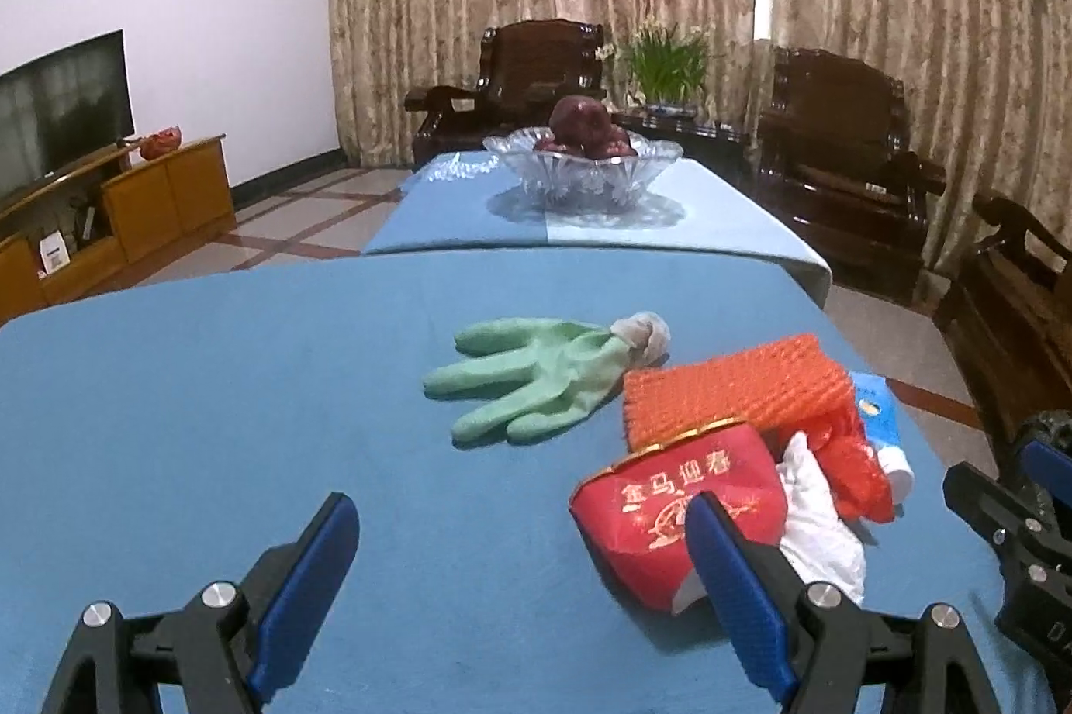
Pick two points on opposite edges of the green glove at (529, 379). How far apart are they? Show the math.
Physical span ≈ 12.4 cm
Opposite edges: (423, 383), (621, 377)
Apparent span = √((621 − 423)² + (383 − 377)²) = 198 px
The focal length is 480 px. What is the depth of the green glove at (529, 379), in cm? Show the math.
Distance = focal length × physical span / apparent span = 480 × 12.4 / 198 = 30.1 cm
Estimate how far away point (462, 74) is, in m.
2.643
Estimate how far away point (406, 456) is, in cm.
26.0
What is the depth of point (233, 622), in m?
0.062
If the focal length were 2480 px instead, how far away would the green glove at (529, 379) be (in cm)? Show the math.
Distance = focal length × physical span / apparent span = 2480 × 12.4 / 198 = 155.3 cm
